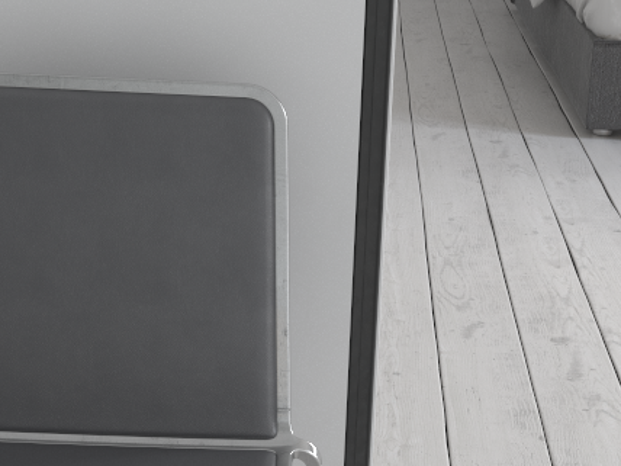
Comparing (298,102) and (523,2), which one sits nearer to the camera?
(298,102)

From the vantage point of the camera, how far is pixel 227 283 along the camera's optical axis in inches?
52.6

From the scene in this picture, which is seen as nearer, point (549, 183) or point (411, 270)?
point (411, 270)

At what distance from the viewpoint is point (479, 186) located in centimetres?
351

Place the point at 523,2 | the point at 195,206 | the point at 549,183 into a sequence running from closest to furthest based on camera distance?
1. the point at 195,206
2. the point at 549,183
3. the point at 523,2

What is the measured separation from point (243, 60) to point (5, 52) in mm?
261

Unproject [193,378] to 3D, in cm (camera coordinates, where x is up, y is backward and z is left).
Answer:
(-15, -135, 12)

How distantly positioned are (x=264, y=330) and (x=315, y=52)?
31cm

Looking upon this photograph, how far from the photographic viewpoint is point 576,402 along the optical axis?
7.82 feet

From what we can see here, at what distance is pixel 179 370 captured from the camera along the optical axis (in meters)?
1.35

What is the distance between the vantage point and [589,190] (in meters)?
3.51

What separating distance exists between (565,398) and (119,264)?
4.20 feet

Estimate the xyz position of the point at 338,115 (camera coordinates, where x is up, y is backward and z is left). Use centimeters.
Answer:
(13, -144, -3)

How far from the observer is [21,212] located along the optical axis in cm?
133

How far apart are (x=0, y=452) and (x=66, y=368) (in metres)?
0.10

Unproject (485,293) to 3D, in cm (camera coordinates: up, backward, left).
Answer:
(-13, -283, -38)

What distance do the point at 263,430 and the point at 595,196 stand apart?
2287mm

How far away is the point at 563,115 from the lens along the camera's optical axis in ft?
13.9

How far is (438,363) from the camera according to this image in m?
2.54

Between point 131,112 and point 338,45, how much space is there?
0.80 ft

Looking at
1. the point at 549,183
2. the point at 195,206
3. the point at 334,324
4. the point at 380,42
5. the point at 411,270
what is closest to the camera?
the point at 195,206

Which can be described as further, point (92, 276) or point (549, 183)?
point (549, 183)

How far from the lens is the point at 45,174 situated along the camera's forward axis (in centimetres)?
133
